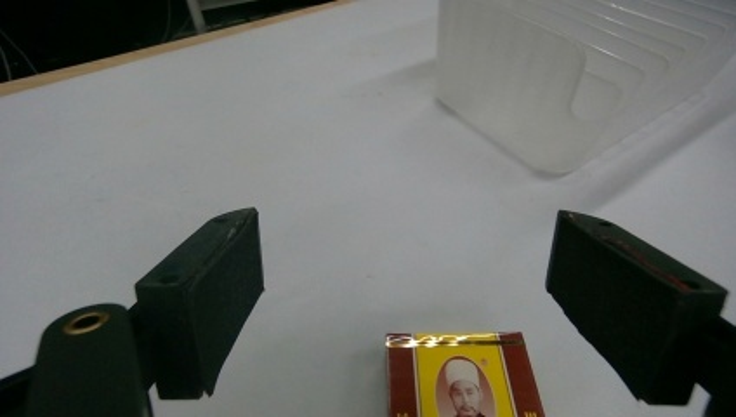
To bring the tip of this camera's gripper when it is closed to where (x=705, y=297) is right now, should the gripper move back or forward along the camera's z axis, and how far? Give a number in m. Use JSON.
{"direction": "back", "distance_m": 0.051}

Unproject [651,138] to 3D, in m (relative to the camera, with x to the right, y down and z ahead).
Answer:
(0.217, -0.054, 0.286)

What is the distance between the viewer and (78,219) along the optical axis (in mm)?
235

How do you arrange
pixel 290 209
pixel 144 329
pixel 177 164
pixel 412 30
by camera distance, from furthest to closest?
pixel 412 30
pixel 177 164
pixel 290 209
pixel 144 329

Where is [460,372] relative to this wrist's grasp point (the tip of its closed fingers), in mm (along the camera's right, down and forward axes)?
(27, 58, 36)

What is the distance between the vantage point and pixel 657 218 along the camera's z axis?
23.4 centimetres

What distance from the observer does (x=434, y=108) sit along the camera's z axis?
309 mm

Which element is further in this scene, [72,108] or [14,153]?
[72,108]

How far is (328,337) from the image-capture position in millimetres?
186

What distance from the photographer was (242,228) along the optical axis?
0.280 feet

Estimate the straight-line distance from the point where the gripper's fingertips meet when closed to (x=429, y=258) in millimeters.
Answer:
107

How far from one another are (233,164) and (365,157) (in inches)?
3.70

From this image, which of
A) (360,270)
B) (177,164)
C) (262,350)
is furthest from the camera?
(177,164)

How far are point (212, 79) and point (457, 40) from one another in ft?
0.721

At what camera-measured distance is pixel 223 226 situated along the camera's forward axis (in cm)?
8.5

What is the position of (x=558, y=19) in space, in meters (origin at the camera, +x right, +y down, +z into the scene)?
(0.175, -0.174, 0.344)

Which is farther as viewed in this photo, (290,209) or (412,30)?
(412,30)

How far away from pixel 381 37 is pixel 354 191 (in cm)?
22.3

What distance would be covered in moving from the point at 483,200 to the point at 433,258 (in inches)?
2.28

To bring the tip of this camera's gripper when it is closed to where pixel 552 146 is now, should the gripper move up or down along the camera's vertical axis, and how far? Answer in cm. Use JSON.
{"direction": "up", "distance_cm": 4.6}

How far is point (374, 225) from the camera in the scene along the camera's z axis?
0.231 meters

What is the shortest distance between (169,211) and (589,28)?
1.289 ft

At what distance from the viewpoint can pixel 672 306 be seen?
0.210ft

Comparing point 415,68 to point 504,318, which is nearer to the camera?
point 504,318

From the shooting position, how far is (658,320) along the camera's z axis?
0.067 meters

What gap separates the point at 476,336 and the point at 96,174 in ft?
0.883

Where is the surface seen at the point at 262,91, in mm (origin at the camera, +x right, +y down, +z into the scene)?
(-92, -103, 328)
